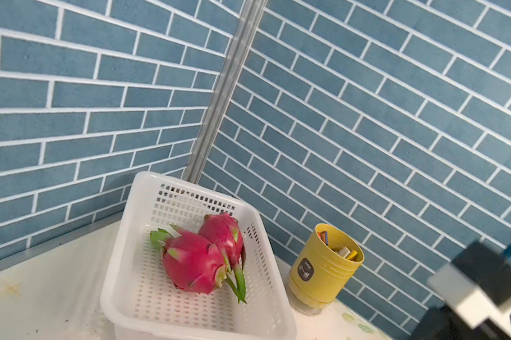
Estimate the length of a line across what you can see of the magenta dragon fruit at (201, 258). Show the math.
Physical span ≈ 9.5 cm
Edge pixels: (168, 275), (221, 249)
Span in the image = √((221 − 168)² + (275 − 249)²) = 59 px
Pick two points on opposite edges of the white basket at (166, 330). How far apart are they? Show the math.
Physical span ≈ 26.2 cm
Edge pixels: (110, 259), (280, 278)
Span in the image = √((280 − 110)² + (278 − 259)²) = 171 px
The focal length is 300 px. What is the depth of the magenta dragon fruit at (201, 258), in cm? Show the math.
Distance from the camera = focal length × physical span / span in the image = 300 × 9.5 / 59 = 48.3 cm
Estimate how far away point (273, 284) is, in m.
0.51
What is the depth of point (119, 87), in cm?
47.7
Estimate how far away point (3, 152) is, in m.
0.37
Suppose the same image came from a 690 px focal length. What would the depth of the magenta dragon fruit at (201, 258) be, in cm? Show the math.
Distance from the camera = focal length × physical span / span in the image = 690 × 9.5 / 59 = 111.1 cm
